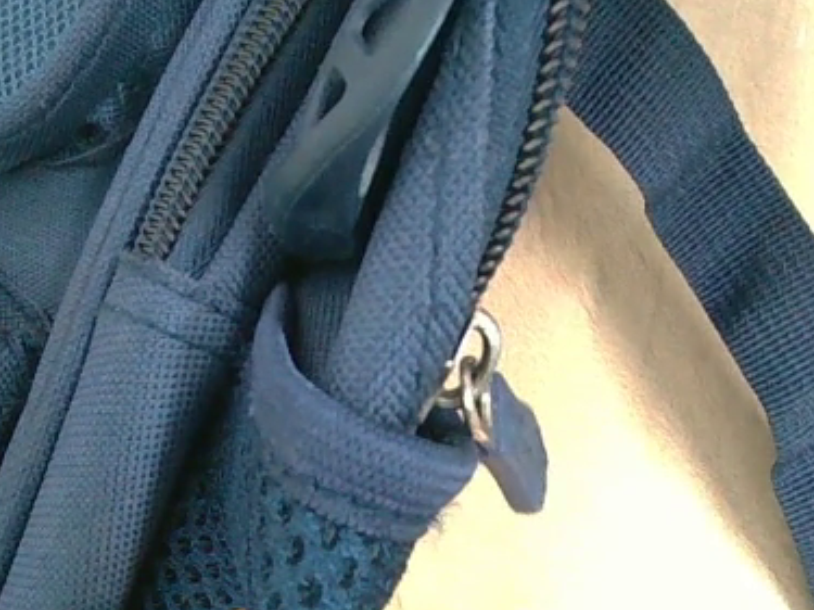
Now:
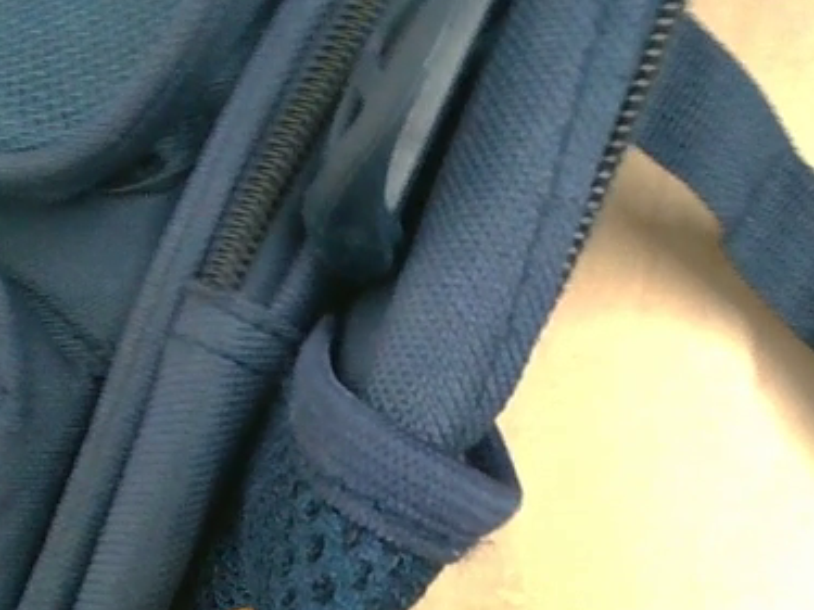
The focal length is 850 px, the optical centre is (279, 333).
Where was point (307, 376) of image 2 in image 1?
moved
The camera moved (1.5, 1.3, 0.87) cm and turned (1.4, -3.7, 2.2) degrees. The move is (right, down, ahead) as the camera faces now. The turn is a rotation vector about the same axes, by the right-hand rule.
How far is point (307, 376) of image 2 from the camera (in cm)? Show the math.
Match in image 1: it moved, so can't triangulate
Depth ≈ 7.4 cm
